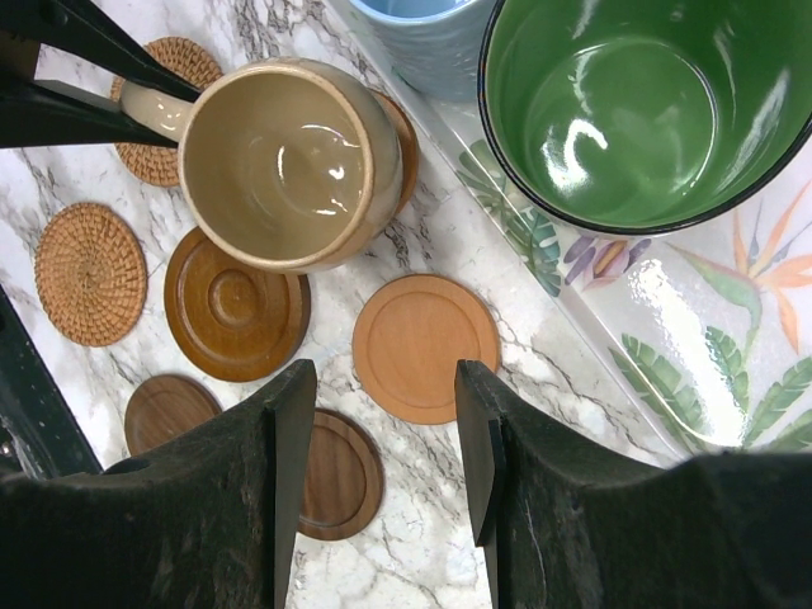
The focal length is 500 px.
the leaf-patterned tray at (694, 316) left/right of gripper: Right.
L/R of the grey-blue cup at (429, 38) w.r.t. gripper: Right.
the green cup at (638, 117) lateral side relative to the gripper: Right.
